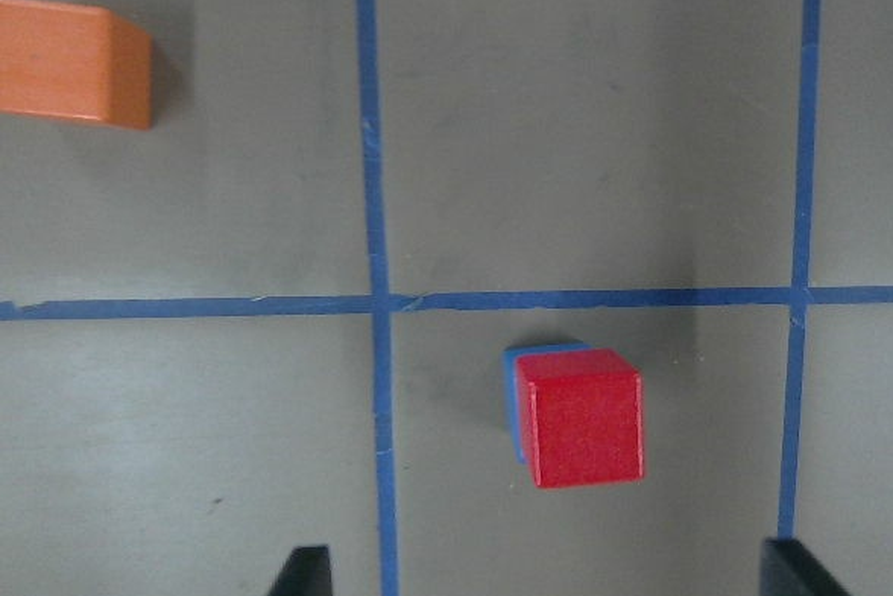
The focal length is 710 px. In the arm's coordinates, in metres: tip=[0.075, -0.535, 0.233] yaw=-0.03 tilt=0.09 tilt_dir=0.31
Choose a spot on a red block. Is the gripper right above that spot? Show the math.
Red block: at (580, 417)
Spot straight below the gripper: (476, 373)
Offset right in the image ~ 0.039 m
Offset up in the image ~ -0.004 m
Image right, in the arm's axes = (cos(yaw), sin(yaw)) = (cos(-0.03), sin(-0.03)) = (1.000, -0.030)
Image up, in the arm's axes = (-sin(yaw), cos(yaw)) = (0.030, 1.000)
Move = offset right * image right + offset up * image up = 0.039 * (1.000, -0.030) + (-0.004) * (0.030, 1.000) = (0.039, -0.005) m
Target = tip + move = (0.075, -0.535) + (0.039, -0.005) = (0.114, -0.540) m
Length of the move = sqrt(0.039**2 + (-0.005)**2) = 0.039 m
Lined up (within 0.02 m)? 0.039 >= 0.02, so no
